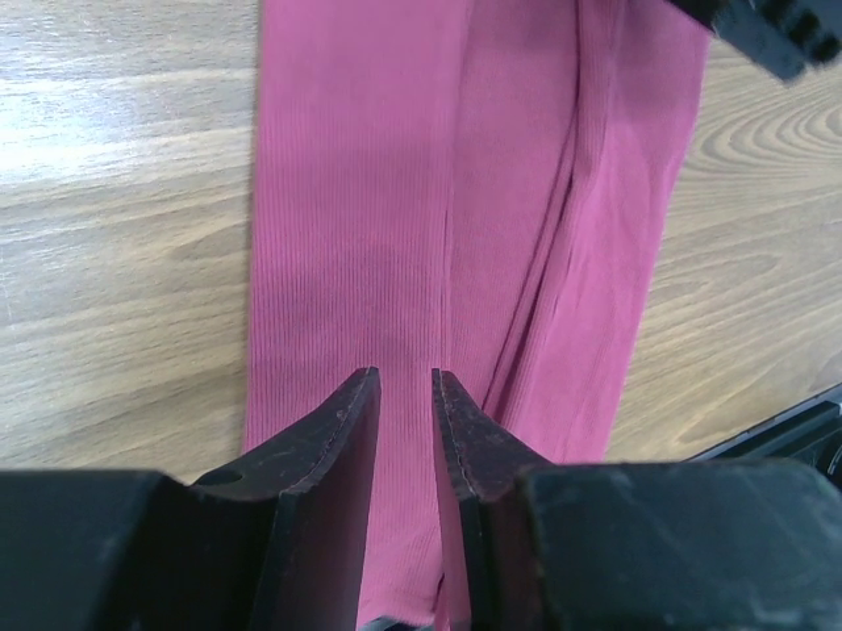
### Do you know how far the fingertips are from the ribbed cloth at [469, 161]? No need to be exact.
10 cm

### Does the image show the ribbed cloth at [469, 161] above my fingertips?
yes

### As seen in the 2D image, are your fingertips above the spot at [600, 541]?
yes

